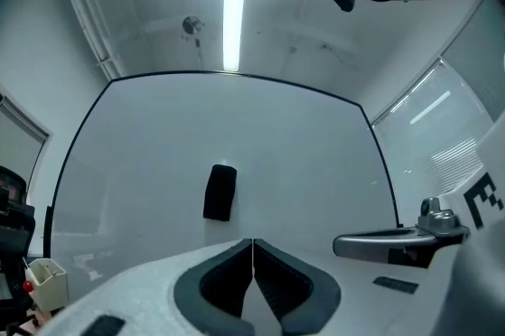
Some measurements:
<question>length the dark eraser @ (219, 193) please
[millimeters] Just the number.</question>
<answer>111</answer>
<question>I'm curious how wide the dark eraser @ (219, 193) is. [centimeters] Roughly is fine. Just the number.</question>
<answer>6</answer>
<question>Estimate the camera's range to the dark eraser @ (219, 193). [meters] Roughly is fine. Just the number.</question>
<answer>0.26</answer>
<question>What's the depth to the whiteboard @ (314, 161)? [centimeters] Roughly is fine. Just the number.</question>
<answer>36</answer>
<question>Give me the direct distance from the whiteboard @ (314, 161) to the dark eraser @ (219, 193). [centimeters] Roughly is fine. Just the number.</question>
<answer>27</answer>
